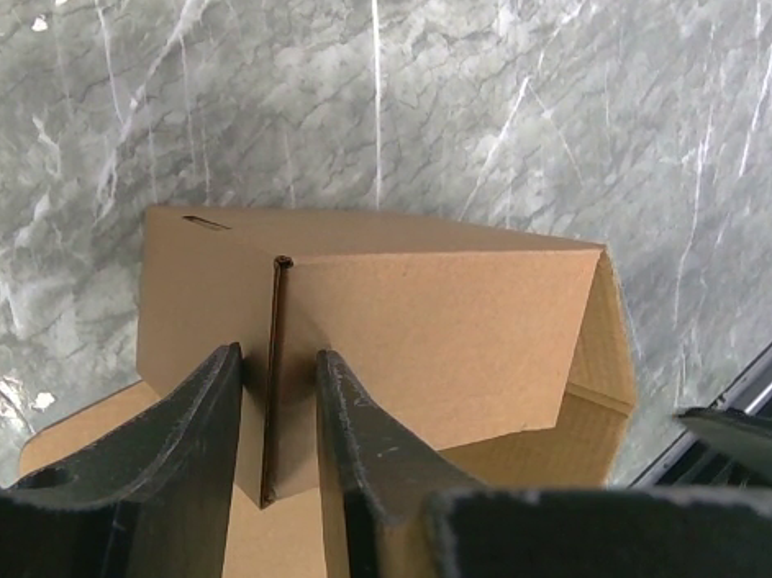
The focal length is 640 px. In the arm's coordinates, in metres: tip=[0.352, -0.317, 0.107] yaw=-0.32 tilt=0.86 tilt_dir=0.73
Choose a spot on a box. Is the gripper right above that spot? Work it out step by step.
Box: pixel (436, 321)
Where the gripper would land: (277, 361)
Error right in the image ≈ 0.043 m
Error up in the image ≈ 0.006 m
Image right, in the arm's axes = (cos(yaw), sin(yaw)) = (cos(-0.32), sin(-0.32)) = (0.949, -0.315)
Image up, in the arm's axes = (-sin(yaw), cos(yaw)) = (0.315, 0.949)
Move = error right × image right + error up × image up = 0.043 × (0.949, -0.315) + 0.006 × (0.315, 0.949) = (0.043, -0.008) m
New position = tip + move = (0.352, -0.317) + (0.043, -0.008) = (0.395, -0.325) m
Distance to move = √(0.043² + (-0.008)²) = 0.044 m
Lined up (within 0.02 m)? 0.044 ≥ 0.02, so no
